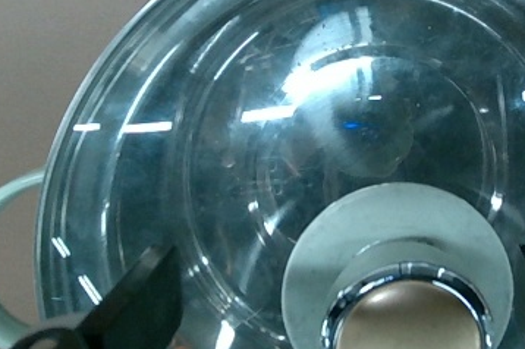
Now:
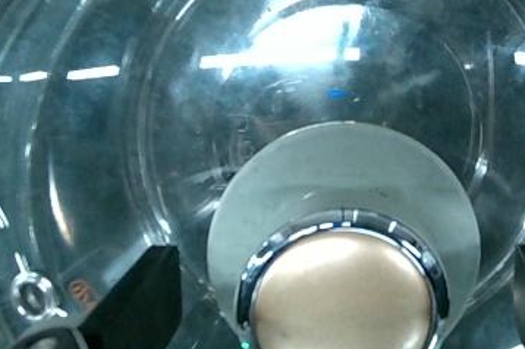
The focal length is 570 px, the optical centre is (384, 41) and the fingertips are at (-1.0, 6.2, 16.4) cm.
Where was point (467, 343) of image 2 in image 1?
out of view
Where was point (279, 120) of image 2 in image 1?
[311, 165]
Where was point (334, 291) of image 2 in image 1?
[400, 333]
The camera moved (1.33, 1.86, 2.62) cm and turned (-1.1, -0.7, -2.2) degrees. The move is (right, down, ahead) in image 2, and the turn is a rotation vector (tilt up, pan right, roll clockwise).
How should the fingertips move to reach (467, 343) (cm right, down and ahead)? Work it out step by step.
In image 1: out of view, so can't triangulate
Estimated depth ~ 19.6 cm
Right of the camera = (x - centre x) * depth / focal length = (467 - 384) * 19.6 / 570 = 2.9 cm
Down from the camera = (y - centre y) * depth / focal length = (343 - 41) * 19.6 / 570 = 10.4 cm
From the fingertips = (right, down, depth) - fingertips = (2.9, 10.4, 19.6) - (-1.0, 6.2, 16.4) = (3.9, 4.2, 3.2) cm
Would the fingertips close on that exact spot? no
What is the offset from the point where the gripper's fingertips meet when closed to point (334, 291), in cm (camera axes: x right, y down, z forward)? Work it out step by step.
In image 1: (400, 333)
Lens distortion: small
Corrected for the turn = (400, 333) rotated by (1.1, 0.7, 2.2) degrees = (396, 320)
Parallax in x = 396 - 334 = 62 px
Pixels from centre = 396 - 384 = 12 px
Depth = (focal length * move right - pixels from centre * move ahead) / parallax = (570 * 1.33 - 12 * 2.62) / 62 = (758.1 - 31.44) / 62 = 726.66 / 62 = 11.7 cm
Right of the camera = (x - centre x) * depth / focal length = (334 - 384) * 11.7 / 570 = -1.0 cm
Down from the camera = (y - centre y) * depth / focal length = (291 - 41) * 11.7 / 570 = 5.1 cm
From the fingertips = (right, down, depth) - fingertips = (-1.0, 5.1, 11.7) - (-1.0, 6.2, 16.4) = (0.0, -1.1, -4.7) cm
Would the fingertips close on that exact spot? maybe
